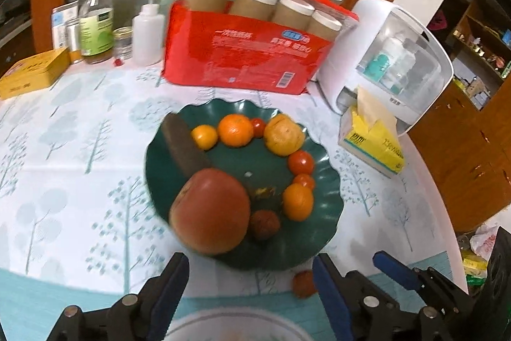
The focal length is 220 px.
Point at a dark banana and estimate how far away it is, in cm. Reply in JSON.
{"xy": [181, 148], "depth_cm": 21.7}
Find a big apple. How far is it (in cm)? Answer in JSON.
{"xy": [210, 211], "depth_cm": 15.7}
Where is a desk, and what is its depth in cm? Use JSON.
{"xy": [71, 159], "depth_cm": 20.9}
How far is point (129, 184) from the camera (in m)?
0.220
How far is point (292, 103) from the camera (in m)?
0.393
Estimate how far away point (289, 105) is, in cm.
38.6
